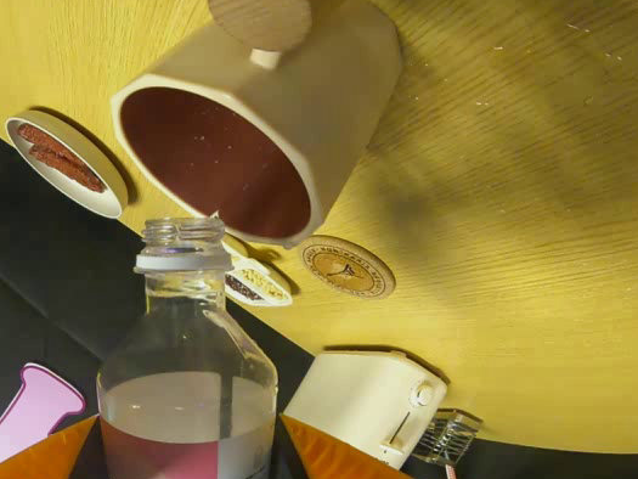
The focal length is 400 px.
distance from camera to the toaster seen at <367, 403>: 17.0 inches
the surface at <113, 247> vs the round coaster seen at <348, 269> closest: the round coaster seen at <348, 269>
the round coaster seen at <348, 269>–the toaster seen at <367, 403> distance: 7.3 inches
